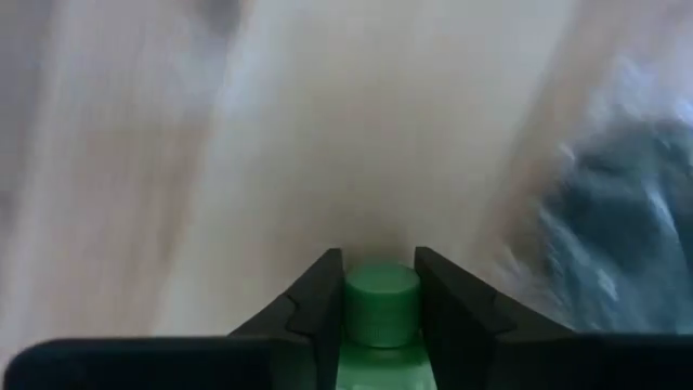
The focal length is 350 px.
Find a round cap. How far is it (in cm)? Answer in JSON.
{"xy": [383, 285], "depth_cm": 8.6}
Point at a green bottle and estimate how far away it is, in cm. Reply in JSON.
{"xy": [383, 356], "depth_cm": 8.3}
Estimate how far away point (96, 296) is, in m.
0.110
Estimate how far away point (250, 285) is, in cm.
11.5
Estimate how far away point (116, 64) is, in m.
0.096
